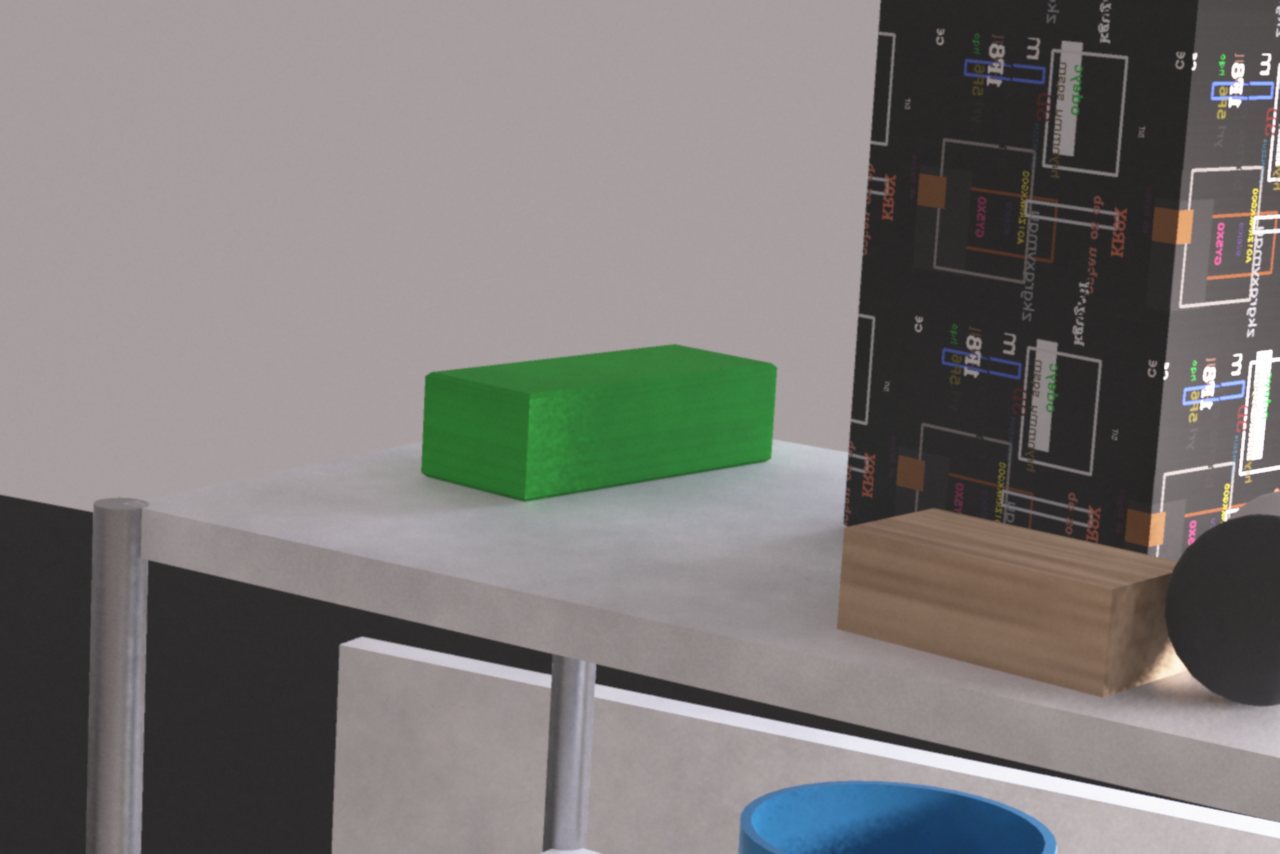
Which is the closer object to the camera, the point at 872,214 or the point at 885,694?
the point at 885,694

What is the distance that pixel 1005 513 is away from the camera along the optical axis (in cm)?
75.9

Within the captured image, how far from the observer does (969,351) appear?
76.3 centimetres

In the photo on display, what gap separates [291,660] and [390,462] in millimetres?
4690

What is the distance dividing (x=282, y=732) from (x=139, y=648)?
4.295m

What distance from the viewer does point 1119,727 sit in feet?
2.039

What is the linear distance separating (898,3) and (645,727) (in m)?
0.643

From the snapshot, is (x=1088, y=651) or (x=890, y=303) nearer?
(x=1088, y=651)

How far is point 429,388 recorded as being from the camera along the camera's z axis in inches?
32.66

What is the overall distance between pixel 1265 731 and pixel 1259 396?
151 millimetres

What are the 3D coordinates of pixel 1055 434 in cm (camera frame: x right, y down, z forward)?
(10.8, 0.2, 74.4)

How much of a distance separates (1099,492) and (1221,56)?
0.115 meters

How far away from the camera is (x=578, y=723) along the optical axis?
3.206 feet

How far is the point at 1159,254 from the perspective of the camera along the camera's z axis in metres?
0.716

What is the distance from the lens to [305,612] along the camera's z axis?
5.848 meters

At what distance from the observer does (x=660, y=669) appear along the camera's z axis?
0.686 metres

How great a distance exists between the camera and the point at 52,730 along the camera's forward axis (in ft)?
16.265

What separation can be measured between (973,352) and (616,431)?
0.120m

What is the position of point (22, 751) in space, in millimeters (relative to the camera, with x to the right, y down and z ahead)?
(-1045, 549, 4831)

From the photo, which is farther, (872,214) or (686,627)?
(872,214)

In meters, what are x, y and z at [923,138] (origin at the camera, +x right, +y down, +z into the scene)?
(0.076, -0.078, 0.768)
